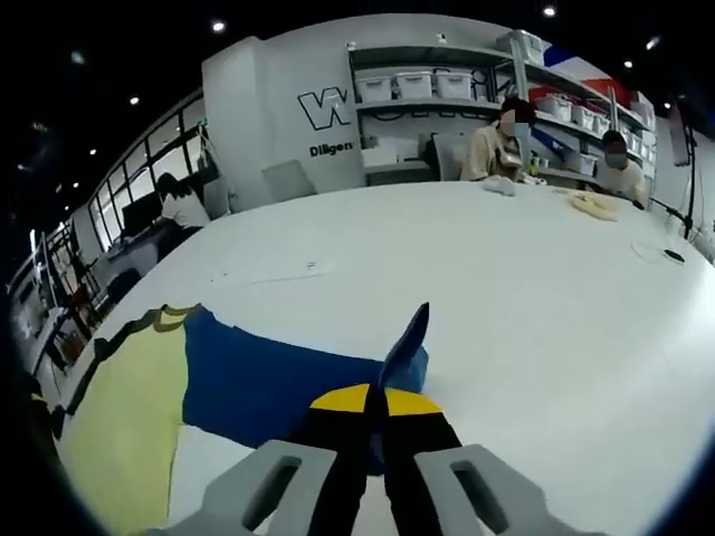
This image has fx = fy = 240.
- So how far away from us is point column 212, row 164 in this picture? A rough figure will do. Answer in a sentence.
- I'd say 180cm.
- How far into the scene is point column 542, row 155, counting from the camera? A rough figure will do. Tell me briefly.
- Depth: 192cm.
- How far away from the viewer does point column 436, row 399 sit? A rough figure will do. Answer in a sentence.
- I'd say 17cm.
